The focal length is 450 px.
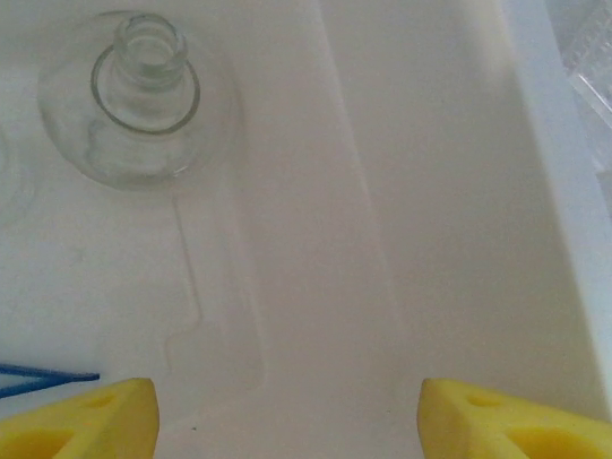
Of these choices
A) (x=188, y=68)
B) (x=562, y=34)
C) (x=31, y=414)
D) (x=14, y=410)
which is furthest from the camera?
(x=562, y=34)

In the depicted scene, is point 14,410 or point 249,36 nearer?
point 14,410

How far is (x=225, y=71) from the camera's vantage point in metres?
0.233

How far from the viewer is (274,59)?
0.773 ft

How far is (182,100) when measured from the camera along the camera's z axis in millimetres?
222

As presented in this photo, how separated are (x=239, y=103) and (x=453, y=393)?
0.627 feet

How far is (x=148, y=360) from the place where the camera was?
208mm

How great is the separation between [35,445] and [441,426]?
6.9 centimetres

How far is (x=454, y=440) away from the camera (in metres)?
0.076

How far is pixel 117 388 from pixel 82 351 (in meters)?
0.137

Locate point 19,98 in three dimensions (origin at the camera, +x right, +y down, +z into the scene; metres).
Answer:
(-0.133, -0.061, 0.199)

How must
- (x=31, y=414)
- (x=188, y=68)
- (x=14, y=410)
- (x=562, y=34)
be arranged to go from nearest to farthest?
1. (x=31, y=414)
2. (x=14, y=410)
3. (x=188, y=68)
4. (x=562, y=34)

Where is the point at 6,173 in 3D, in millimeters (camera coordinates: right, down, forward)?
(-138, -26, 197)

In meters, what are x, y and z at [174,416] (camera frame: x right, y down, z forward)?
(-0.063, 0.090, 0.208)

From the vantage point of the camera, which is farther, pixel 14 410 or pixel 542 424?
pixel 14 410

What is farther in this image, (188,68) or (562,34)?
(562,34)

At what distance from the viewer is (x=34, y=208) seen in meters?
0.199

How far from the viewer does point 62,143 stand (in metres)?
0.205

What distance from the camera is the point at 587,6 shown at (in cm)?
35.3

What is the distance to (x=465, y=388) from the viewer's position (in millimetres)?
84

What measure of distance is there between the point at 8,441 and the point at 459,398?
7.4 cm

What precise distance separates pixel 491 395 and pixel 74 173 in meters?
0.199
